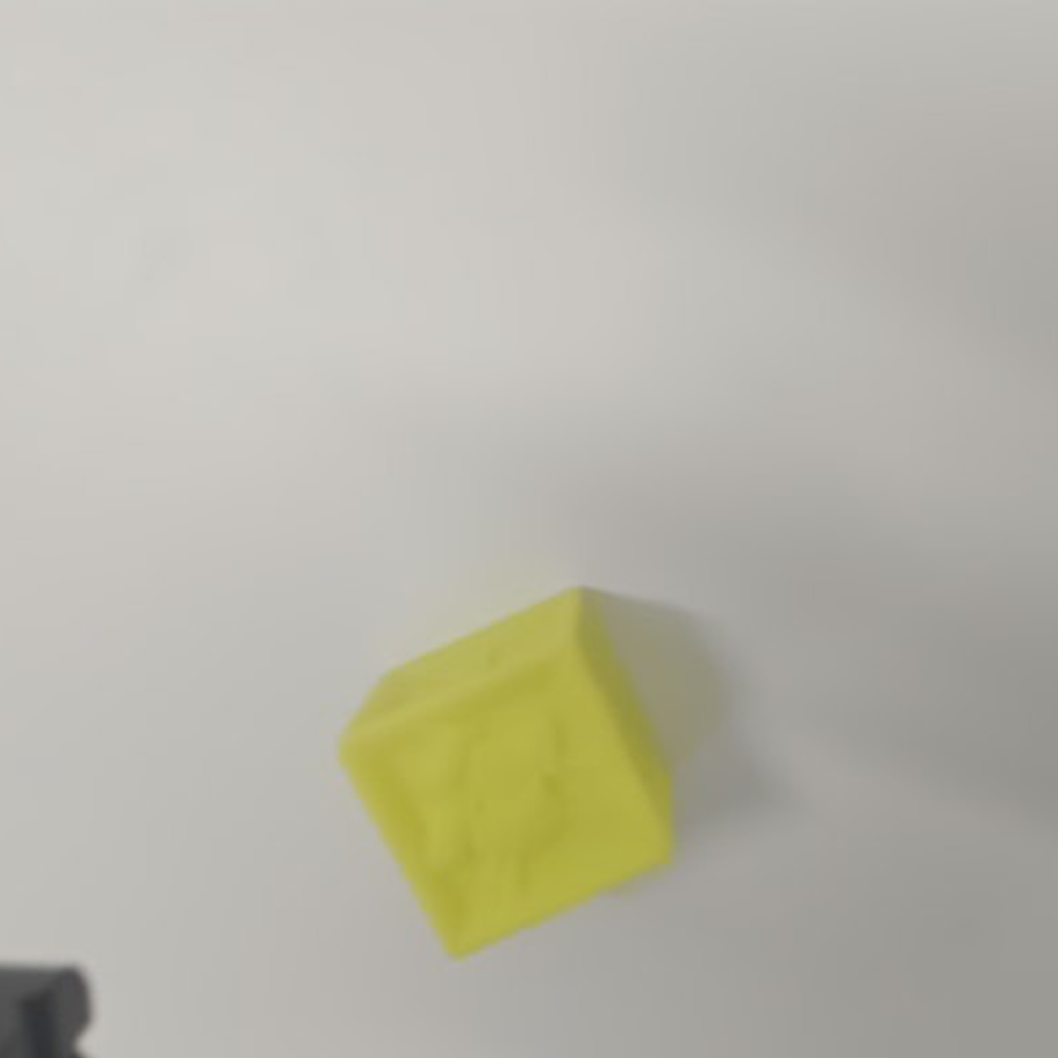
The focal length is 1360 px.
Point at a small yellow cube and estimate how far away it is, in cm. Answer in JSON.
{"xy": [503, 762], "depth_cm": 27.8}
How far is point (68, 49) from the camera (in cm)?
28.9
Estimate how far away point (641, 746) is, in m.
0.30
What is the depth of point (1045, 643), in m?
0.32
